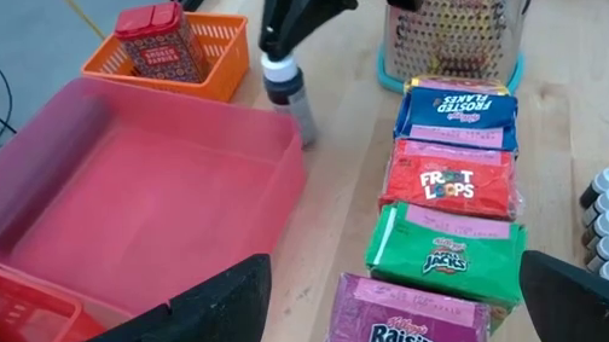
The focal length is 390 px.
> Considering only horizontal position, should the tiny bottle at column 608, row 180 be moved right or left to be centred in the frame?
left
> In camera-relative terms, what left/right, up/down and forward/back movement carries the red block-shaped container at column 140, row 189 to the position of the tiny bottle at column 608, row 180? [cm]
right by 40.5 / up by 0.5 / back by 8.8
